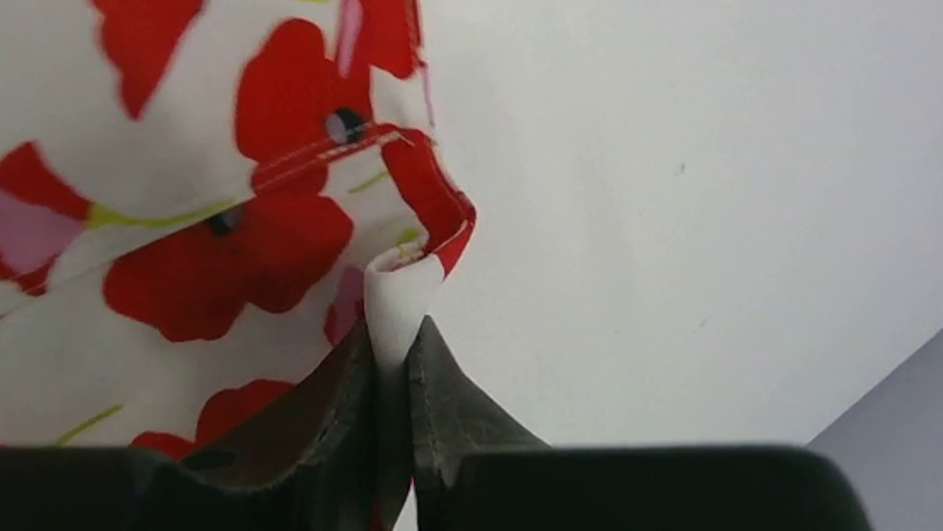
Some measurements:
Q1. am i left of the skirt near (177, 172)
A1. no

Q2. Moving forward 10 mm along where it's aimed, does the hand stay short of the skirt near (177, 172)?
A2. yes

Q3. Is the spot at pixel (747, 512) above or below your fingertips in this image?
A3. below

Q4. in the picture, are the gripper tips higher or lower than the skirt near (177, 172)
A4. lower

